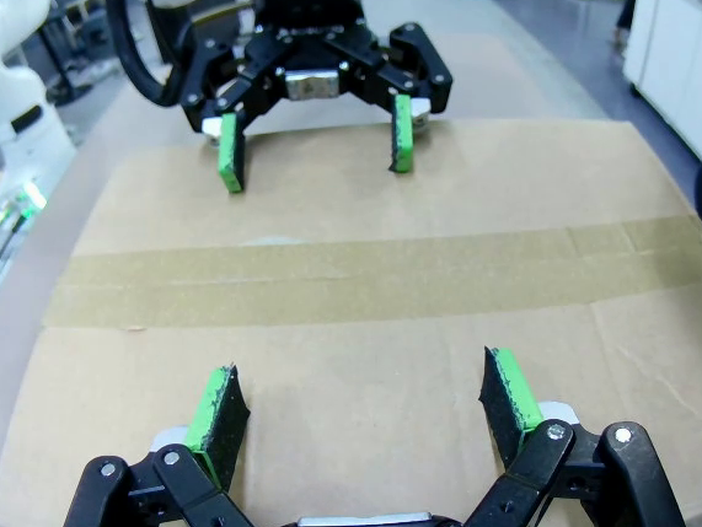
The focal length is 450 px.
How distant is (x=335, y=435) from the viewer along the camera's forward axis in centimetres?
19.9

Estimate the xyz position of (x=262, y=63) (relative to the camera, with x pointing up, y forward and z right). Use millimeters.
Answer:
(146, 300, -64)

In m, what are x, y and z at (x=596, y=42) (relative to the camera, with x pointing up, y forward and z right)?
(1.603, 2.631, 1.788)

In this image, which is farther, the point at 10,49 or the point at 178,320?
the point at 10,49

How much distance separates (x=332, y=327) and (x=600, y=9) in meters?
4.468

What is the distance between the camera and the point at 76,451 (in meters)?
0.195

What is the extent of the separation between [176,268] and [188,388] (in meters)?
0.102

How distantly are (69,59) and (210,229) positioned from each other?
3.682 meters

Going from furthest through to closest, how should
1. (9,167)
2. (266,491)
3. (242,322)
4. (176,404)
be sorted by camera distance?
(9,167), (242,322), (176,404), (266,491)

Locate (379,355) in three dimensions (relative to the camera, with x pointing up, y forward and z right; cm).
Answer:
(-4.7, 22.7, 1.5)

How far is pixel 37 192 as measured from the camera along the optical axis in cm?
56.3

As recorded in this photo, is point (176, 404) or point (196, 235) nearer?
point (176, 404)

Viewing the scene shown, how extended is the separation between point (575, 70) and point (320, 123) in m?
2.498

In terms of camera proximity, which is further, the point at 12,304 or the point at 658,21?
the point at 658,21

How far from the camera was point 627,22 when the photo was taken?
8.032 feet

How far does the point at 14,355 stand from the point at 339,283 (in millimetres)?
287

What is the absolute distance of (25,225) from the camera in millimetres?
574

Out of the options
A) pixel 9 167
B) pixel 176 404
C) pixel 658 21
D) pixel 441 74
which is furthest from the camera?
pixel 658 21

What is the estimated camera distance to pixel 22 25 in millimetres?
472

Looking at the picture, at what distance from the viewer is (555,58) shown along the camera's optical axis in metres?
2.409

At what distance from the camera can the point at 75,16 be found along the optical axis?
2.867 meters

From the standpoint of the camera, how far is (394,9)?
1.016 meters

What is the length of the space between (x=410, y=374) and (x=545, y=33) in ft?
10.803
